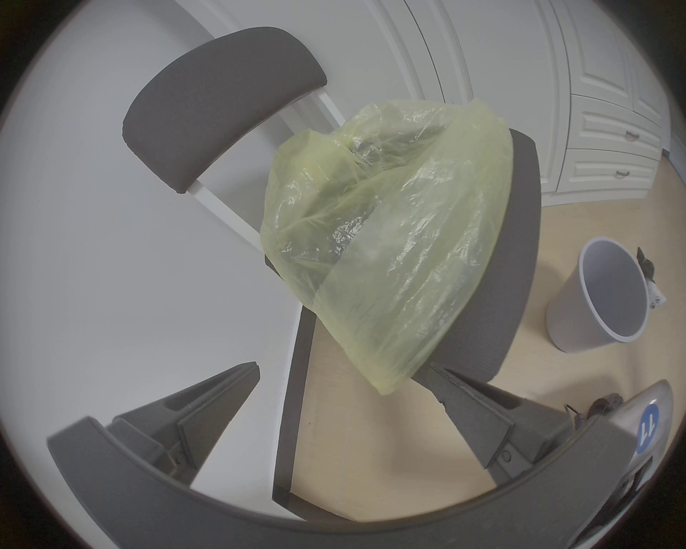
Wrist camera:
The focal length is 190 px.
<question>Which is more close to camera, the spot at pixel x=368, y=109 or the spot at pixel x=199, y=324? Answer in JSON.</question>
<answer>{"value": "spot at pixel x=368, y=109"}</answer>
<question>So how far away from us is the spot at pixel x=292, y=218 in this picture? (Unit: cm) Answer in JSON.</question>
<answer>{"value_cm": 17.6}</answer>
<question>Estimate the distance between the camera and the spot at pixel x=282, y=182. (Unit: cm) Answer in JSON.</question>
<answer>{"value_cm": 18.7}</answer>
